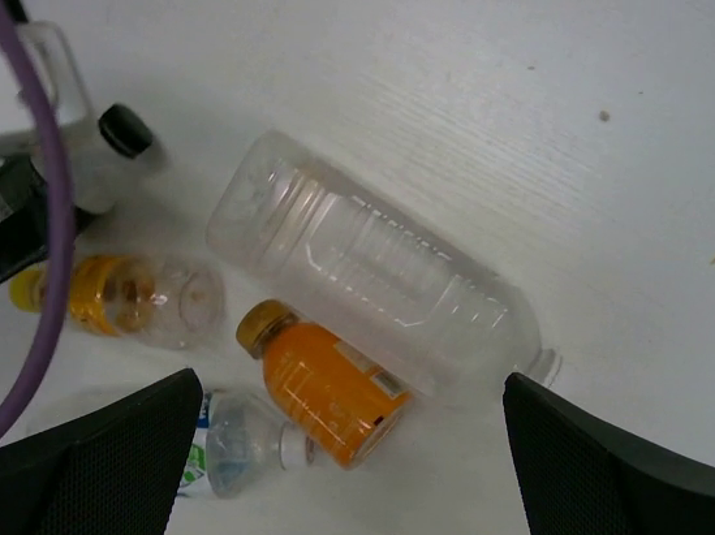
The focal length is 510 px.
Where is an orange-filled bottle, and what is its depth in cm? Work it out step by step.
Location: (330, 389)
Edge pixels: (283, 410), (345, 343)
Apparent span = sqrt((345 - 283)^2 + (410 - 343)^2) = 91 px
Physical span ≈ 5.7 cm
Distance = focal length * physical span / apparent span = 510 * 5.7 / 91 = 31.9 cm
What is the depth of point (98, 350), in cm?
39.5
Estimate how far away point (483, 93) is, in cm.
32.6
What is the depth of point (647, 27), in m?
0.307
